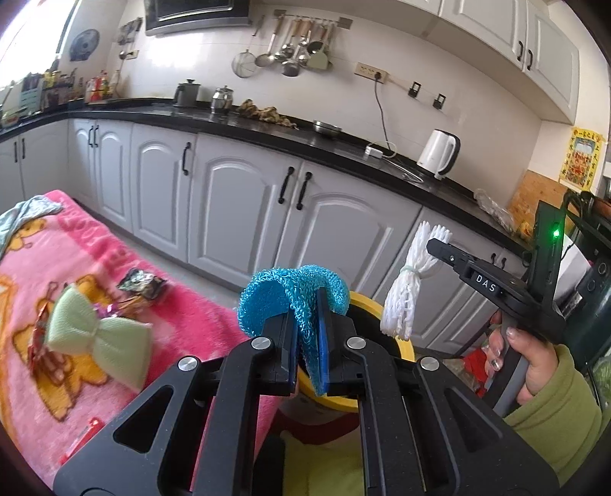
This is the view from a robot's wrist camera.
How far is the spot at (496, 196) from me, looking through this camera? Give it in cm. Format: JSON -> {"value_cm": 103.5}
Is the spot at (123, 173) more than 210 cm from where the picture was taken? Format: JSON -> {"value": false}
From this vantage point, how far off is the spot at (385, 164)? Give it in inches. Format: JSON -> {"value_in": 31.5}
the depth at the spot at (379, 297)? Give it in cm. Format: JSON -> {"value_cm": 86.0}
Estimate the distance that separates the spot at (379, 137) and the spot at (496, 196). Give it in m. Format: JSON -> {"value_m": 0.800}
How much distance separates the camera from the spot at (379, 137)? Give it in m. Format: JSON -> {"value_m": 1.087}
